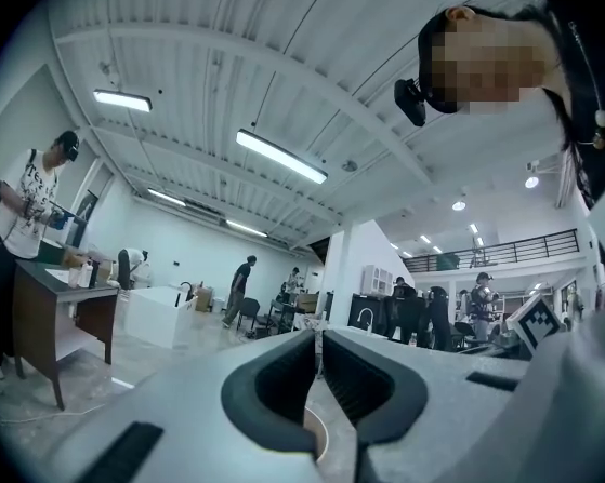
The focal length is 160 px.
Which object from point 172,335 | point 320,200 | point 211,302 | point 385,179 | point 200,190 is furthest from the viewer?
point 211,302

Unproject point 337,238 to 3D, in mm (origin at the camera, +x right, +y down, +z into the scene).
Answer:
(795, -80, 3697)

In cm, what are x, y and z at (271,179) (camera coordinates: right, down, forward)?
(-55.3, -107.7, 276.9)

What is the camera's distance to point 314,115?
1.515m

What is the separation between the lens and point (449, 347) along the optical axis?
0.979 meters

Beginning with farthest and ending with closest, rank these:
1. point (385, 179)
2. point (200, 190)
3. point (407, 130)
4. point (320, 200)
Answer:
point (200, 190), point (320, 200), point (385, 179), point (407, 130)

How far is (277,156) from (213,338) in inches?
115.57

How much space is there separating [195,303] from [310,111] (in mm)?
3564

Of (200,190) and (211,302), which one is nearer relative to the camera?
(200,190)

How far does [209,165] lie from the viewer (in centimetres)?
234.9

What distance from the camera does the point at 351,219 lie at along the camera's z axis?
292.9 cm

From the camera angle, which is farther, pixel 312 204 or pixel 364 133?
pixel 312 204

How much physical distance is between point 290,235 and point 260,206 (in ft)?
3.866

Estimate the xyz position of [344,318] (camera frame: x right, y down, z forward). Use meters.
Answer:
(0.655, 1.214, 2.355)

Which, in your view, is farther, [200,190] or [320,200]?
[200,190]

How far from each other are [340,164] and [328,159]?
0.179 metres

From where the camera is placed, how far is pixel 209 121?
1.767 meters

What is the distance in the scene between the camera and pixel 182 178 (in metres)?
3.206

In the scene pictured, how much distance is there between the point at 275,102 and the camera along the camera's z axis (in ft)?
4.749

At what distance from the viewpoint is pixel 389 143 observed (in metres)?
1.371

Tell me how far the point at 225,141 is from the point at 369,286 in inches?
156.12

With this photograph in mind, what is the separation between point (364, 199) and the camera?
266.1 cm

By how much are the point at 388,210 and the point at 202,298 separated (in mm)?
4791
